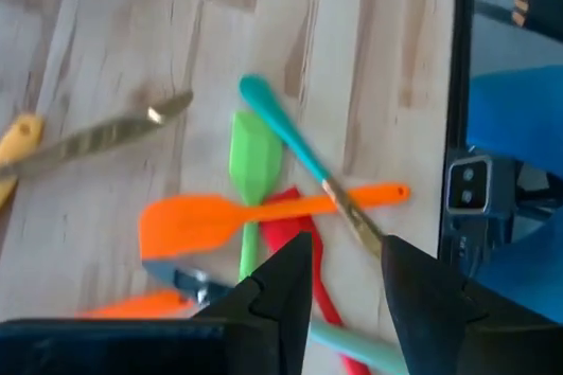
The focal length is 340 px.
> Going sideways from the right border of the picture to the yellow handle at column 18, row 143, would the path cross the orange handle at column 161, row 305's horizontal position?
yes
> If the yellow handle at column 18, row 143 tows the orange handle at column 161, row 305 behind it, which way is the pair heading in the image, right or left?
left
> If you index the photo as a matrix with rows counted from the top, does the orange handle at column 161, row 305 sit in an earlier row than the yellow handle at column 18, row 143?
no
